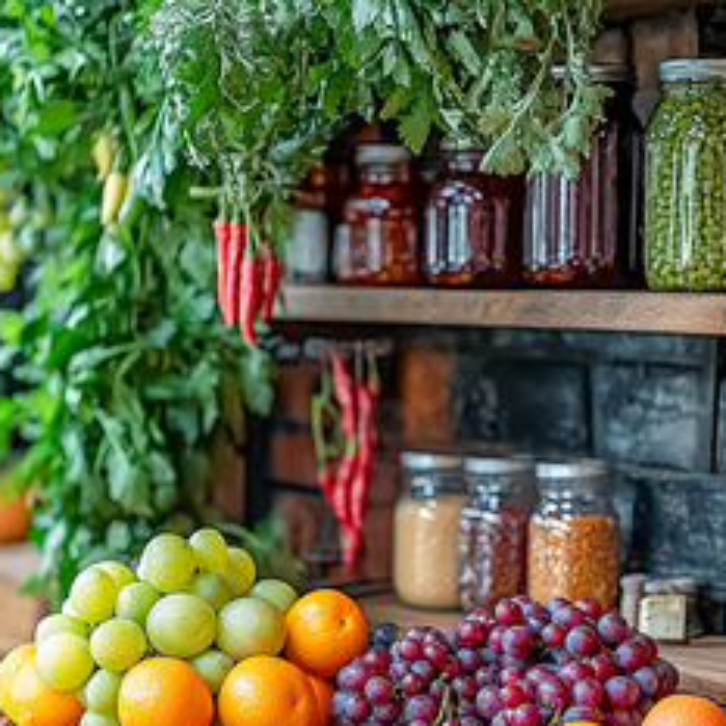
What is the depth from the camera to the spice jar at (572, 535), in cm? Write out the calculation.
Edges: (574, 460), (574, 601)
True size parallel to the image plane ~ 14.6 cm
Size in pixels = 601 - 460 = 141 px
Focal length ~ 1800 px
Distance = focal length * true size / size in pixels = 1800 * 14.6 / 141 = 186.4 cm
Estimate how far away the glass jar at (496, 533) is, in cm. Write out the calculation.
Edges: (502, 457), (485, 607)
True size parallel to the image plane ~ 16.3 cm
Size in pixels = sqrt((502 - 485)**2 + (607 - 457)**2) = 151 px
Distance = focal length * true size / size in pixels = 1800 * 16.3 / 151 = 194.3 cm
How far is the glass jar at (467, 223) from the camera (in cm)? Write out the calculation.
Edges: (470, 143), (470, 287)
True size parallel to the image plane ~ 14.9 cm
Size in pixels = 287 - 143 = 144 px
Distance = focal length * true size / size in pixels = 1800 * 14.9 / 144 = 186.2 cm
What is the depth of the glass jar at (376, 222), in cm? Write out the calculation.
Edges: (377, 143), (376, 285)
True size parallel to the image plane ~ 15.6 cm
Size in pixels = sqrt((377 - 376)**2 + (285 - 143)**2) = 142 px
Distance = focal length * true size / size in pixels = 1800 * 15.6 / 142 = 197.7 cm
